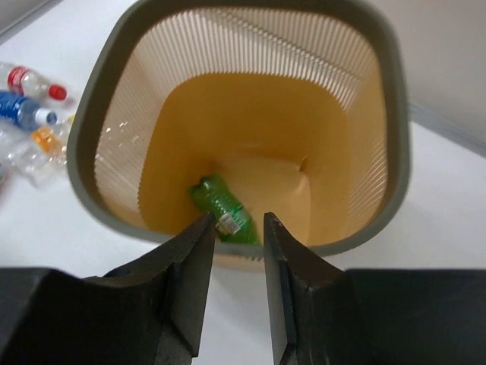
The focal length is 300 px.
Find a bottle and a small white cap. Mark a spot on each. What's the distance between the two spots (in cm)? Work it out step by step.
Bottle: pixel (211, 195), depth: about 45.9 cm
Small white cap: pixel (44, 115), depth: about 55.4 cm
Offset in the image plane: about 35.8 cm
Depth offset = 55.4 - 45.9 = 9.5 cm
Straight-line distance = sqrt(offset in the image plane^2 + depth offset^2) = sqrt(35.8^2 + 9.5^2) = 37.0 cm
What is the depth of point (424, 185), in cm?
51.9
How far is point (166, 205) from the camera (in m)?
0.38
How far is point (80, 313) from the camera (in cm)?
3.8
